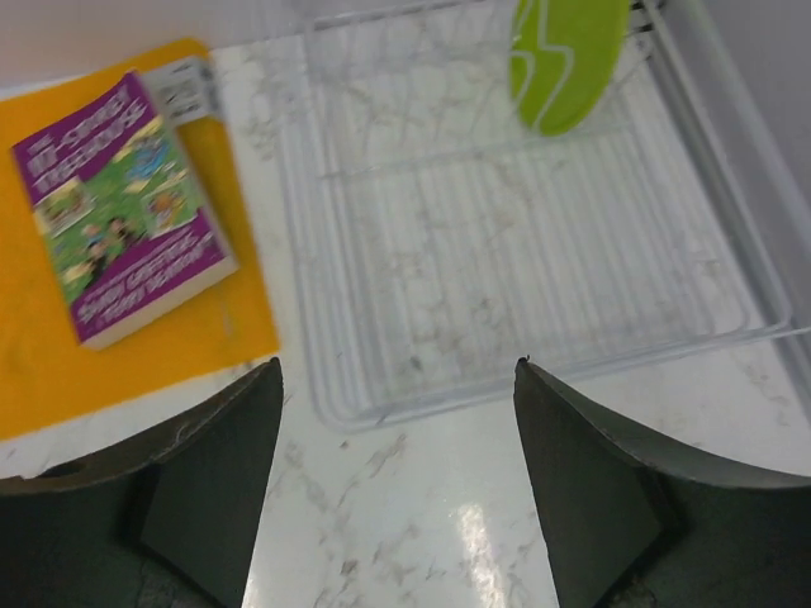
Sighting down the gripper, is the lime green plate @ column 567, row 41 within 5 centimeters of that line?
No.
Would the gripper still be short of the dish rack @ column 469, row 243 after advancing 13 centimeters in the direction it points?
Yes.
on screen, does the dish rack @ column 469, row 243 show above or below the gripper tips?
Above.
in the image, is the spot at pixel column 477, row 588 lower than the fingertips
Yes.
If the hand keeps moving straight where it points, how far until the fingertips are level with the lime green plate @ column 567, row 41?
0.301 meters.
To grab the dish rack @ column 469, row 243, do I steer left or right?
Right.
